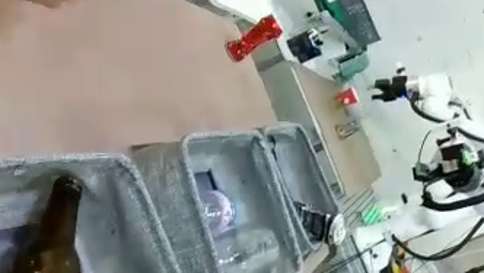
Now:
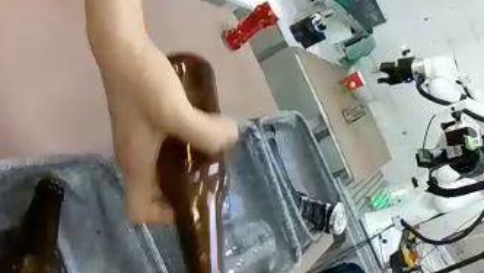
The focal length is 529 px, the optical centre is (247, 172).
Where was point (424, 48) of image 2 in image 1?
[418, 68]
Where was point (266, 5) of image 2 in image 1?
[270, 17]
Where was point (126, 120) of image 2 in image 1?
moved
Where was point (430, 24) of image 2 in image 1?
[425, 43]
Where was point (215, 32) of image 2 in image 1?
[220, 43]
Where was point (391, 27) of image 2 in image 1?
[384, 46]
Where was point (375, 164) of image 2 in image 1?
[366, 180]
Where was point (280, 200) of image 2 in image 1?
[283, 209]
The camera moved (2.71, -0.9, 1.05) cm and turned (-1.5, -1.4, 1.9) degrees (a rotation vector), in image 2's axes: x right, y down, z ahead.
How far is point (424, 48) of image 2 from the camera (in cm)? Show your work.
Match in image 1: (418, 68)
Lens distortion: too large to triangulate
Depth by eye ~ 334.0 cm
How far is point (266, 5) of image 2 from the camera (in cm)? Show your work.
Match in image 1: (270, 17)
Lens distortion: too large to triangulate
Depth by eye ~ 105.9 cm
